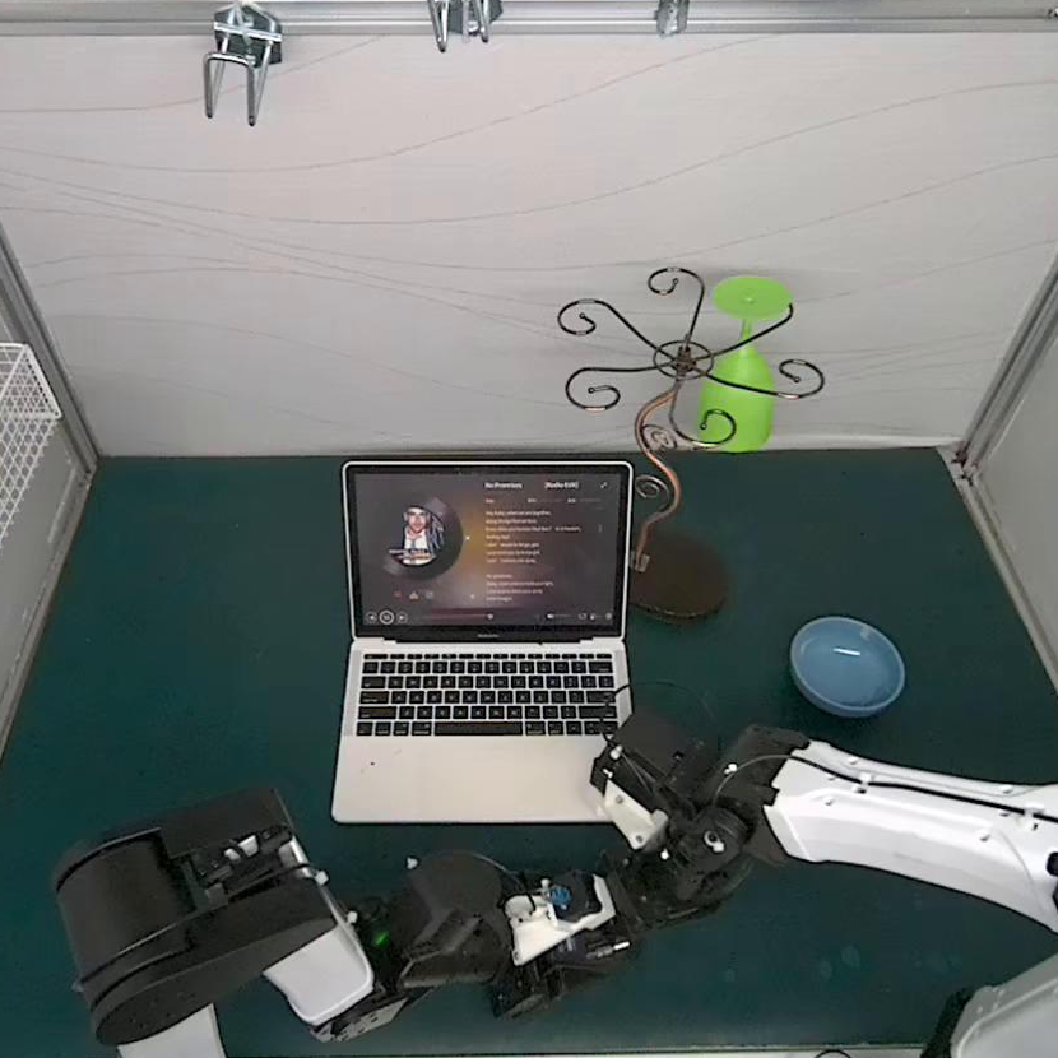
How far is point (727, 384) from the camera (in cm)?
86.1
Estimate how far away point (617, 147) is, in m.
0.942
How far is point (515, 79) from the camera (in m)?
0.887
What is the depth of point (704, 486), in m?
0.989
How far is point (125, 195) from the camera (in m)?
0.988
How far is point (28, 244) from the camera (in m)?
1.022
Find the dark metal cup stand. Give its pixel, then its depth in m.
(683, 578), 1.099 m
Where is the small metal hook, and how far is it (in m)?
(672, 10), 0.795 m
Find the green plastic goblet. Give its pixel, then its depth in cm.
(737, 390), 85.7 cm
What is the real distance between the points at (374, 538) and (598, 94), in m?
0.500
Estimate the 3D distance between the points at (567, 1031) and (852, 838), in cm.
35.6
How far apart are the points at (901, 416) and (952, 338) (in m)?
0.127
